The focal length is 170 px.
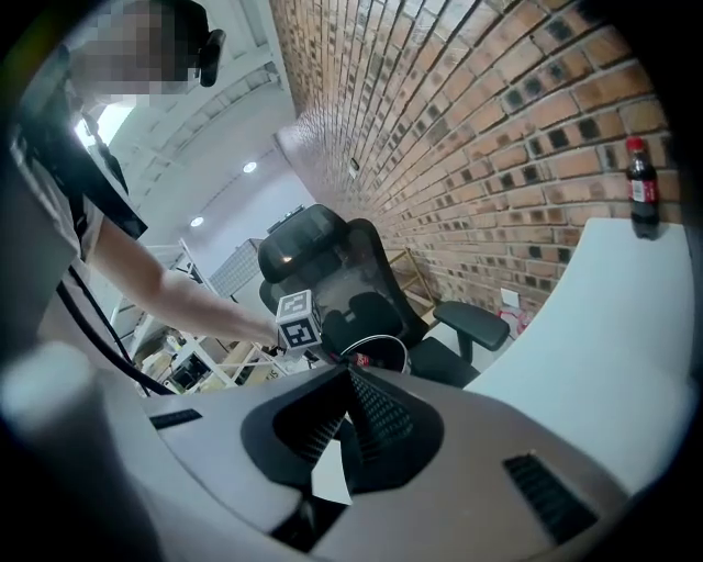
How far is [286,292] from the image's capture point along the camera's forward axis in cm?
57.9

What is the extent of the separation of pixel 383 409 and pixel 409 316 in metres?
0.651

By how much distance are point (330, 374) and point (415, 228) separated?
1.213 metres

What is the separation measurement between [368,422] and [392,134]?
3.161ft

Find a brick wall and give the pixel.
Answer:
(494,133)

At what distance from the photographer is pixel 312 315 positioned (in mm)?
265

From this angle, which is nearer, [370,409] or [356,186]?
[370,409]

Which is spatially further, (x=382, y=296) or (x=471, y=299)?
(x=471, y=299)

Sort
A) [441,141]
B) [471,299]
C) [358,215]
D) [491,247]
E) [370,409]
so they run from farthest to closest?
[358,215] → [471,299] → [491,247] → [441,141] → [370,409]

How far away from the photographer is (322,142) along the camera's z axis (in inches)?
47.35

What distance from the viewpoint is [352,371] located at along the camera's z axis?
0.094 meters

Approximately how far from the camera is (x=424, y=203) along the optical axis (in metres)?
0.834

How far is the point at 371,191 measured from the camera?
1.235m

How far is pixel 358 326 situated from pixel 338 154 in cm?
132.3

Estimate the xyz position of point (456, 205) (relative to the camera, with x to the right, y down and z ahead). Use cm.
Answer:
(50.6, -34.2, 65.1)

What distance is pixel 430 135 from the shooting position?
0.479 metres

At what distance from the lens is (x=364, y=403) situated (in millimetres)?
83

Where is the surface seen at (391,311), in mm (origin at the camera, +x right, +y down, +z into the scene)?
(180, 128, 652)
